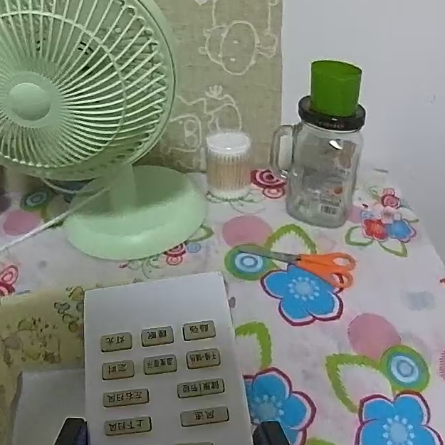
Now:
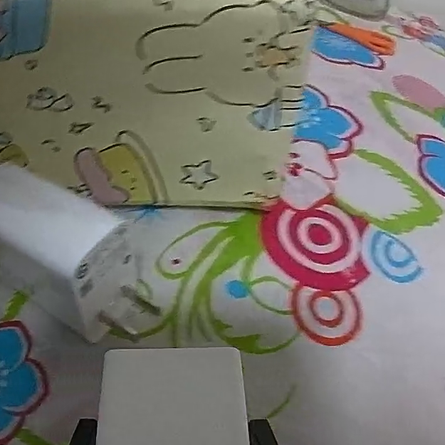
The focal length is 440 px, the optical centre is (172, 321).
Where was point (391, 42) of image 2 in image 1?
[352, 262]
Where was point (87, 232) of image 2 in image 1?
out of view
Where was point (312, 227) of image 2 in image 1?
out of view
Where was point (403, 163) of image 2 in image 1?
[343, 441]
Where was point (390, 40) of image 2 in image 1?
[351, 260]
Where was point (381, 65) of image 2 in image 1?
[339, 311]
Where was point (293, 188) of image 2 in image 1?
out of view
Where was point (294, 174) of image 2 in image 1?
out of view
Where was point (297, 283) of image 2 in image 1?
out of view
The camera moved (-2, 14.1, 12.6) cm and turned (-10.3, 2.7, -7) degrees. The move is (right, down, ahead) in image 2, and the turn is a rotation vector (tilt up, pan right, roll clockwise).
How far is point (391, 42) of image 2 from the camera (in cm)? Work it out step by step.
In image 1: (352, 262)
Lens distortion: too large to triangulate
Estimated depth: about 31.2 cm
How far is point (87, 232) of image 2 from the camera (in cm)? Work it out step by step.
In image 1: out of view, so can't triangulate
Estimated depth: about 12.4 cm
